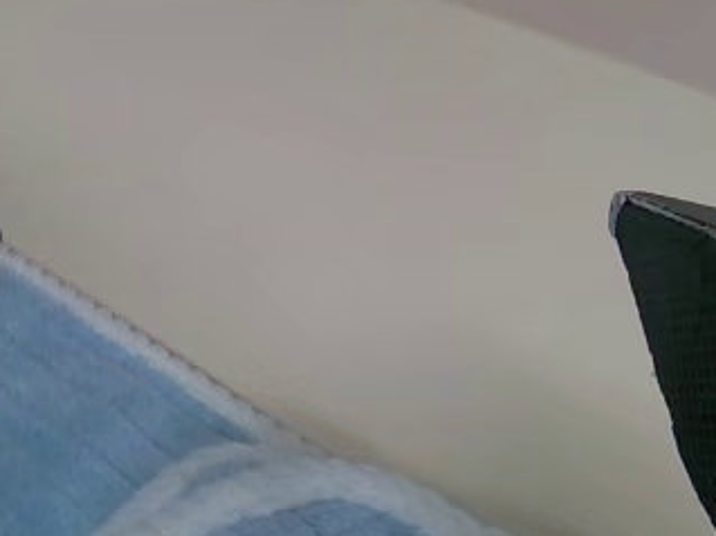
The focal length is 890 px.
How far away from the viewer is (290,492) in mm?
204

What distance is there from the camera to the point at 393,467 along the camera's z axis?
21.7cm

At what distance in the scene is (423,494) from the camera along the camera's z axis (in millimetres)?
210

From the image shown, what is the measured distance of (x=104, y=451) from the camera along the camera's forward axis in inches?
8.19

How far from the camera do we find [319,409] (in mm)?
232

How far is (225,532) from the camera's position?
0.19 m

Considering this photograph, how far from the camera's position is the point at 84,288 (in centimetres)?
25.7

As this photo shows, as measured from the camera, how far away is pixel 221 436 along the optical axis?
0.22 m

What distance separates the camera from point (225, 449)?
21.3cm
